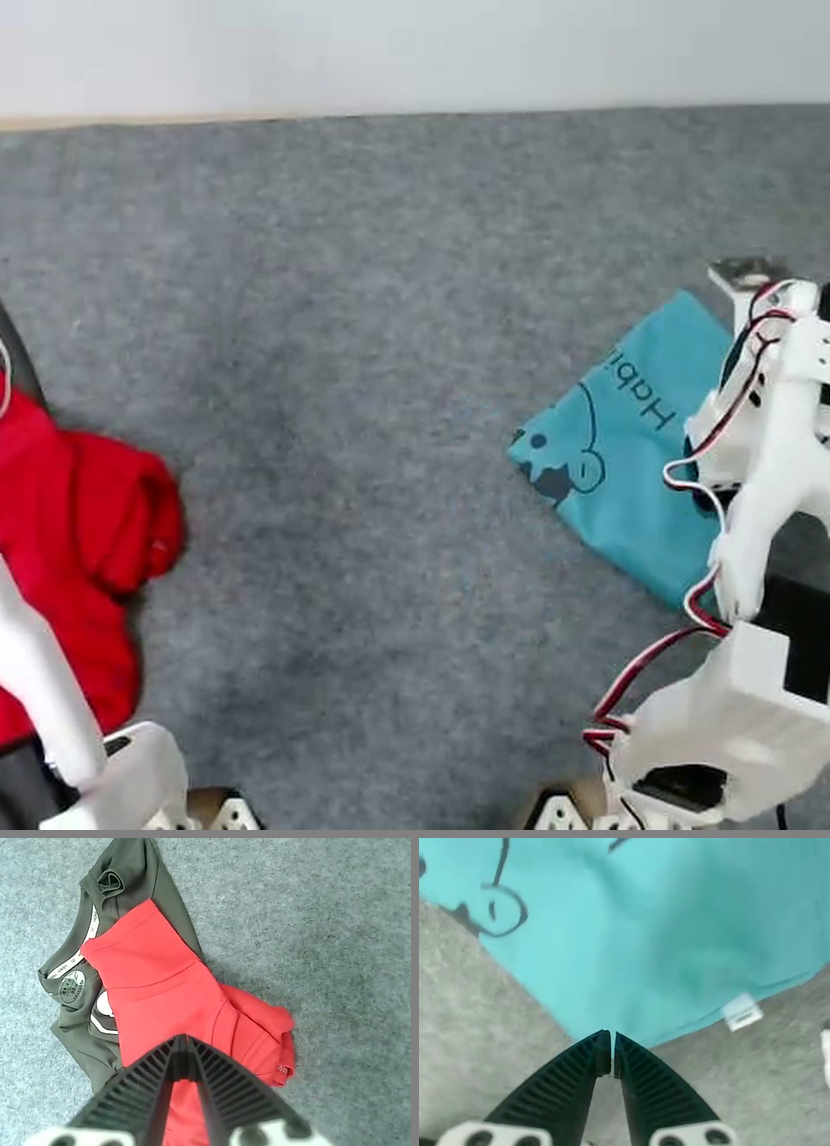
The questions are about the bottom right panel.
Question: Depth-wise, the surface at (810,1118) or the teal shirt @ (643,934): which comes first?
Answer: the teal shirt @ (643,934)

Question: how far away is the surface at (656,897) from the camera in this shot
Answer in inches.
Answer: 5.8in

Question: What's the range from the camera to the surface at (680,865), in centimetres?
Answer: 13.8cm

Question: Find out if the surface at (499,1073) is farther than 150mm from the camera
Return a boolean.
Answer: true

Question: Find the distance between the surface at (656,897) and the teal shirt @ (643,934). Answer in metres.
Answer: 0.021m

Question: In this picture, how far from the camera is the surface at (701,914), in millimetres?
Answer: 150mm

